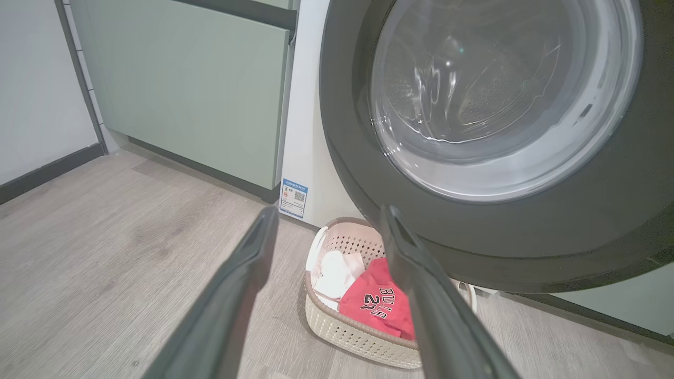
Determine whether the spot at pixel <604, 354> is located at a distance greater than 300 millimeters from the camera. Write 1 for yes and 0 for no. 1
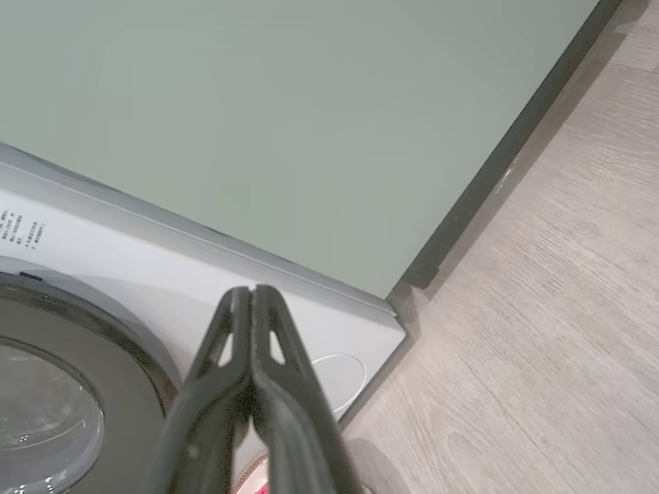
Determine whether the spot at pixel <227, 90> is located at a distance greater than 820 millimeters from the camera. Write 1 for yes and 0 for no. 0
